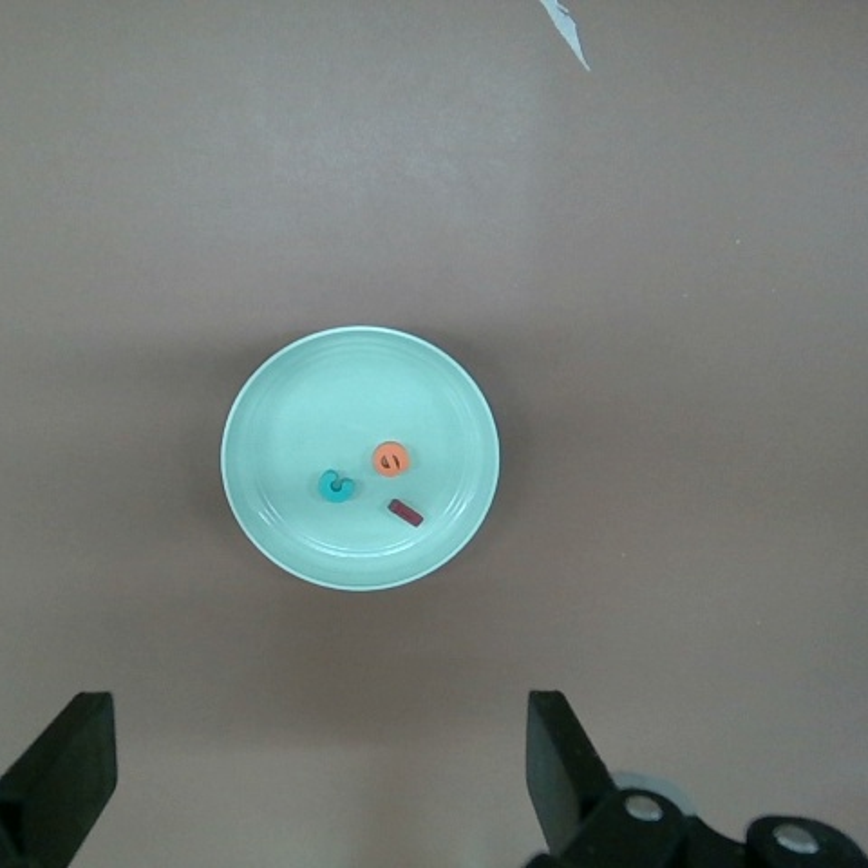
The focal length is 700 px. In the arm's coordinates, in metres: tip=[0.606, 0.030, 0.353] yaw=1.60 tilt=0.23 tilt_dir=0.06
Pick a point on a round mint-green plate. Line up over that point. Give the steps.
Round mint-green plate: at (339, 393)
Where the gripper would land: (347, 376)
Error right in the picture ≈ -0.006 m
Error up in the picture ≈ -0.013 m
Picture right, in the arm's axes = (cos(yaw), sin(yaw)) = (cos(1.60), sin(1.60)) = (-0.029, 1.000)
Picture up, in the arm's axes = (-sin(yaw), cos(yaw)) = (-1.000, -0.029)
Move = error right × picture right + error up × picture up = -0.006 × (-0.029, 1.000) + (-0.013) × (-1.000, -0.029) = (0.013, -0.006) m
New position = tip + move = (0.606, 0.030) + (0.013, -0.006) = (0.619, 0.024) m
Distance to move = √(0.013² + (-0.006)²) = 0.014 m
Lined up to begin with (within 0.02 m)? 0.014 < 0.02, so yes
